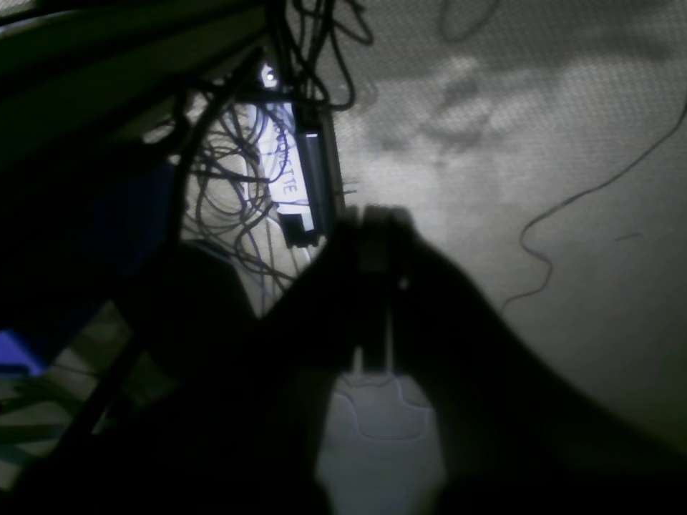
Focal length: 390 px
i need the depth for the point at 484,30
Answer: That's 54.6 centimeters.
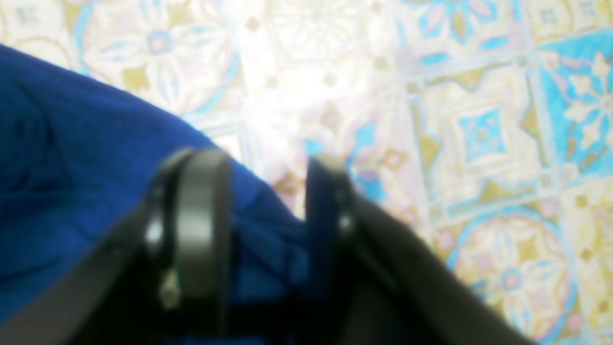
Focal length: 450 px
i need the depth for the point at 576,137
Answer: That's 30.0 centimeters.
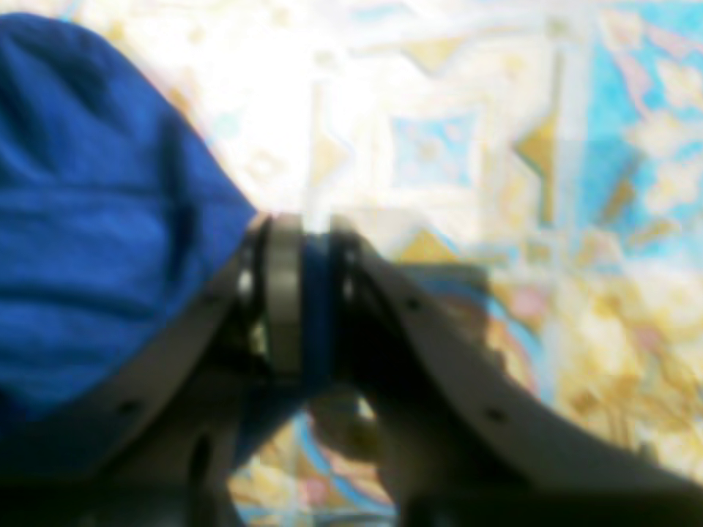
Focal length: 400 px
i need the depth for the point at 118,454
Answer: That's 4.5 centimeters.
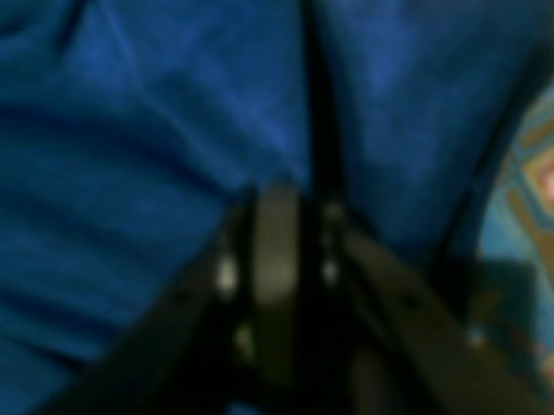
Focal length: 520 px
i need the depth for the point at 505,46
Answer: That's 14.7 centimeters.
